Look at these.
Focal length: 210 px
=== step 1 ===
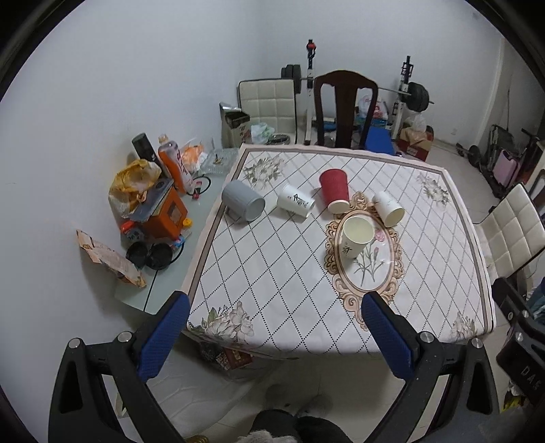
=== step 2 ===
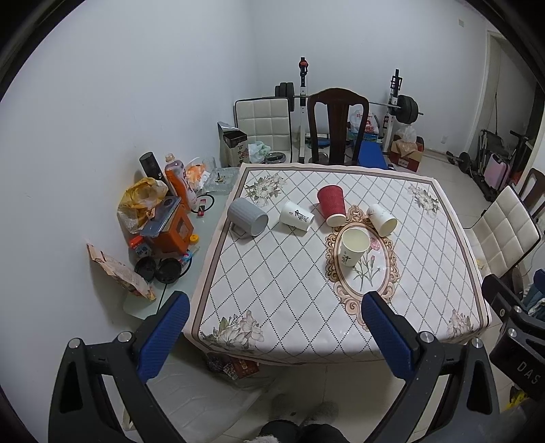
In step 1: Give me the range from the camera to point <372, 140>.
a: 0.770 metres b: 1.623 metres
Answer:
b: 1.623 metres
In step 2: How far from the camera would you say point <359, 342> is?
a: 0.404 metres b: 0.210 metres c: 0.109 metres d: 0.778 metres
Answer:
a: 0.404 metres
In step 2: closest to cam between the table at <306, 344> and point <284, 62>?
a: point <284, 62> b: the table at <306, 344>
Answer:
b: the table at <306, 344>
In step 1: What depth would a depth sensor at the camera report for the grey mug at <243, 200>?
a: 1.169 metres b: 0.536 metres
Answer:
b: 0.536 metres
